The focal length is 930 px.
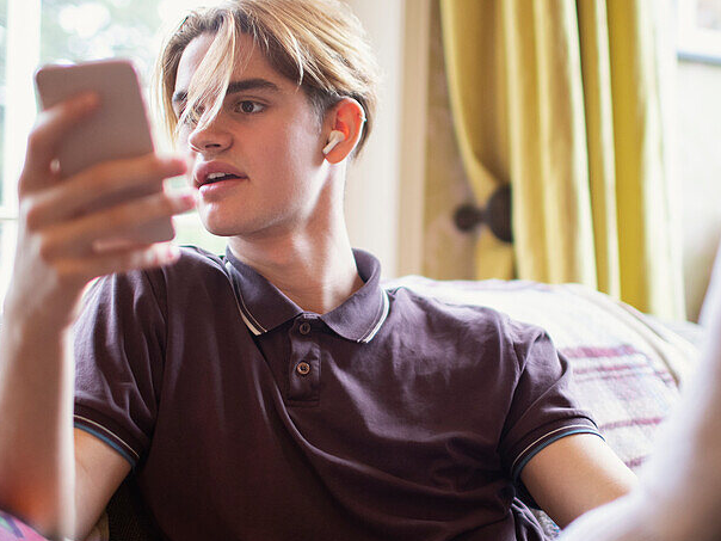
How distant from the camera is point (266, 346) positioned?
3.32 ft

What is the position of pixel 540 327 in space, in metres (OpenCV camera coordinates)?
(0.23, 0.07, 1.16)

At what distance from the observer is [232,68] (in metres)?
1.06

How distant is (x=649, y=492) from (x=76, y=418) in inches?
21.2

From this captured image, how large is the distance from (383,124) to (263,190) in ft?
2.97

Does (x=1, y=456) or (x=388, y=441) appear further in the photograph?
(x=388, y=441)

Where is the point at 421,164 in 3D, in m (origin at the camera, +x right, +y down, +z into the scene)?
(0.13, -0.22, 1.91)

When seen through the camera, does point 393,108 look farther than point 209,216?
Yes

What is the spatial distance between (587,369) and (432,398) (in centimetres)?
32

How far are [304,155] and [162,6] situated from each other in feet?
3.54

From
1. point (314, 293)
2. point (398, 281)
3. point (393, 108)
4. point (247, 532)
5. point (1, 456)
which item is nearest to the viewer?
point (1, 456)

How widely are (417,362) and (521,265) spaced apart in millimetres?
845

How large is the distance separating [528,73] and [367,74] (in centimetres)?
69

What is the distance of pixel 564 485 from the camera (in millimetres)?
973

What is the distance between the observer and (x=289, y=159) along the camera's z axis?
3.57ft

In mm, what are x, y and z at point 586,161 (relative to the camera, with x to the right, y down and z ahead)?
(452, -217, 1841)

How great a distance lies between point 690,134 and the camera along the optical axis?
218 cm

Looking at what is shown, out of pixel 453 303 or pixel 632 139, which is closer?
pixel 453 303

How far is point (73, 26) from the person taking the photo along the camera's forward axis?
2.01m

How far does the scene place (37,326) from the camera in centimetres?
72

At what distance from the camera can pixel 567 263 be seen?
71.3 inches

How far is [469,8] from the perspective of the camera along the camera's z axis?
6.15ft

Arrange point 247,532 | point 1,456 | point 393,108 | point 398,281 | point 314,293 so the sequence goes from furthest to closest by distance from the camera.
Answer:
point 393,108 > point 398,281 > point 314,293 > point 247,532 > point 1,456
